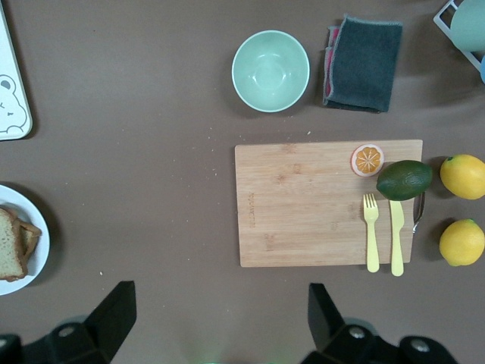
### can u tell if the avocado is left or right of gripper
right

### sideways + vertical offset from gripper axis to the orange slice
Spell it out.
right by two hundred twenty-nine millimetres / up by fifty-nine millimetres

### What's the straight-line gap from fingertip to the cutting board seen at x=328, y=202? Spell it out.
four hundred eight millimetres

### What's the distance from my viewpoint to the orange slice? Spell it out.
five hundred twelve millimetres

